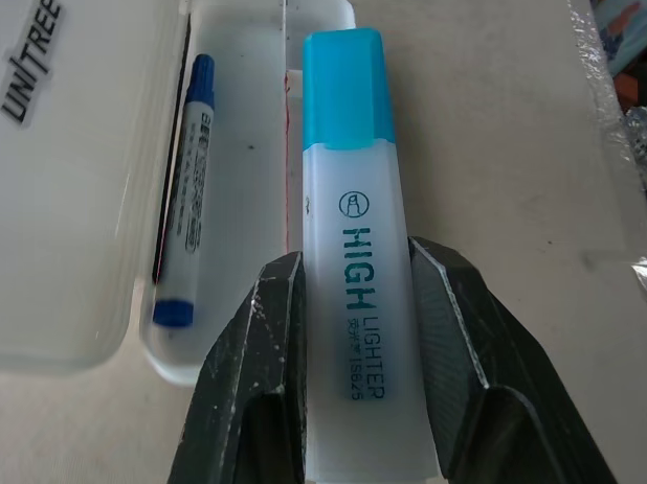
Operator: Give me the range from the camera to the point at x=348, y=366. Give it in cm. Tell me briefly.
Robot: Somewhere near 8.6 cm.
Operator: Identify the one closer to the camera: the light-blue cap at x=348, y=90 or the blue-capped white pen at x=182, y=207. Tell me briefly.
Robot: Should be the light-blue cap.
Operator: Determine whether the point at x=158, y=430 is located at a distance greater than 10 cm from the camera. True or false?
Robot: true
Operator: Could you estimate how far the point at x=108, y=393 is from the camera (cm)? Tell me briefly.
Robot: Roughly 13.6 cm from the viewpoint.
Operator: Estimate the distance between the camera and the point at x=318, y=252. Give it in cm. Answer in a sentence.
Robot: The point at x=318, y=252 sits about 9.7 cm away.
